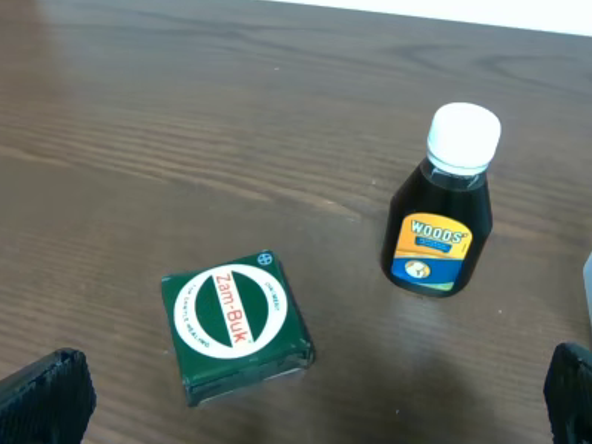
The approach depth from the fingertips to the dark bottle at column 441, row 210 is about 0.141 metres.
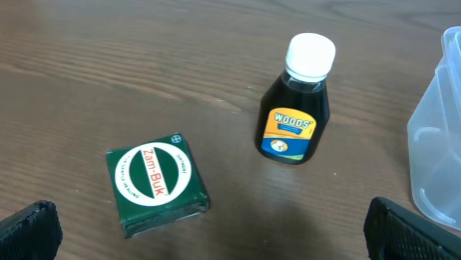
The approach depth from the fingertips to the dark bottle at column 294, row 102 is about 0.141 metres.
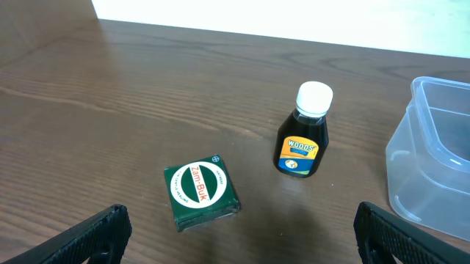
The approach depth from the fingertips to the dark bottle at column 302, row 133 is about 0.141 metres.
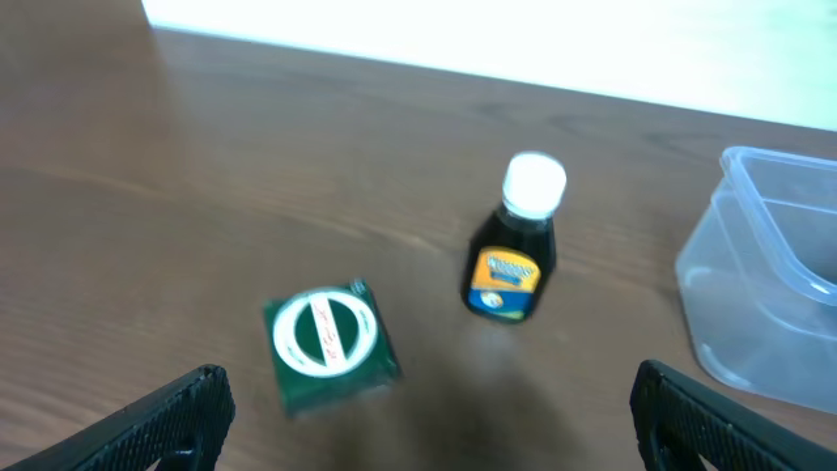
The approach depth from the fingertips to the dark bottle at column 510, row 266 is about 0.145 metres.
